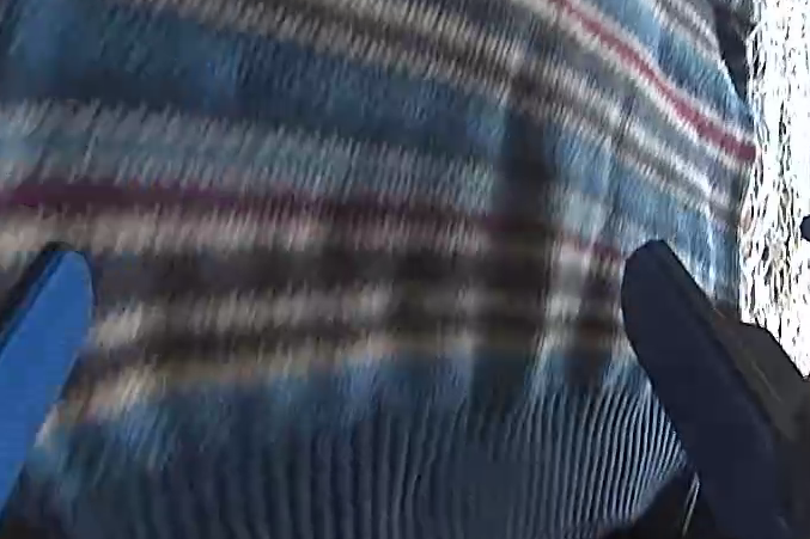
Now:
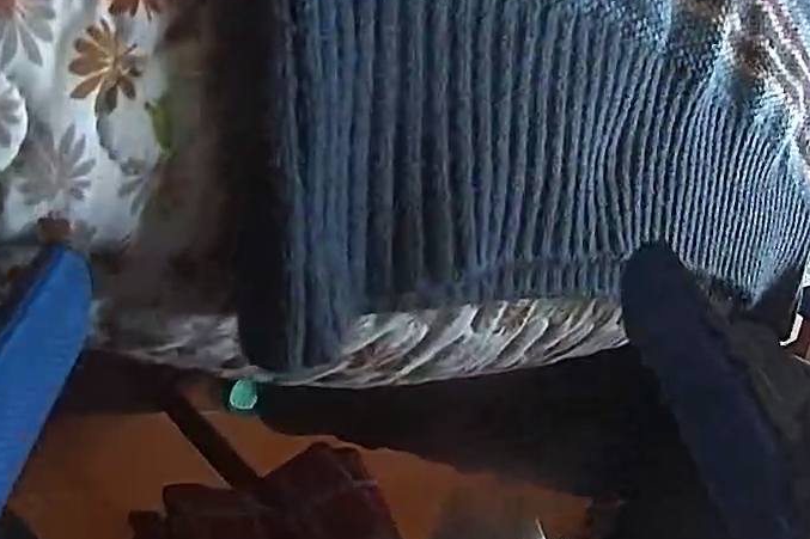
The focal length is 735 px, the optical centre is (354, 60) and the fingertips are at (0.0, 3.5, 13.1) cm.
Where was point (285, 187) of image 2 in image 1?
out of view
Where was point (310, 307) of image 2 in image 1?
out of view
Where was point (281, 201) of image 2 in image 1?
out of view
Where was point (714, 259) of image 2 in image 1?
[567, 522]
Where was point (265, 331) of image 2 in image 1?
out of view
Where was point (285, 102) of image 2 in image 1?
out of view
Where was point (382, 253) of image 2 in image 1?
out of view
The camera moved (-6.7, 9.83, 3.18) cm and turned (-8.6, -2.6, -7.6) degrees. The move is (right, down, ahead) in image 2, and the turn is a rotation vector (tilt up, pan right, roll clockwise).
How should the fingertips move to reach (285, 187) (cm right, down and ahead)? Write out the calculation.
Match in image 1: out of view, so can't triangulate
Estimated depth ≈ 12.5 cm
Right of the camera = (x − centre x) × depth / focal length = (285 − 354) × 12.5 / 735 = -1.2 cm
Down from the camera = (y − centre y) × depth / focal length = (187 − 60) × 12.5 / 735 = 2.2 cm
From the fingertips = (right, down, depth) − fingertips = (-1.2, 2.2, 12.5) − (0.0, 3.5, 13.1) = (-1.2, -1.3, -0.6) cm
Between the fingers? maybe
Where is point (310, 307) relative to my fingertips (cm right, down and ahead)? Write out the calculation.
Match in image 1: out of view, so can't triangulate
Estimated depth ≈ 12.8 cm
Right of the camera ≈ -0.8 cm
Down from the camera ≈ 4.5 cm
From the fingertips = (right, down, depth) − fingertips = (-0.8, 4.5, 12.8) − (0.0, 3.5, 13.1) = (-0.8, 1.0, -0.3) cm
Between the fingers? yes
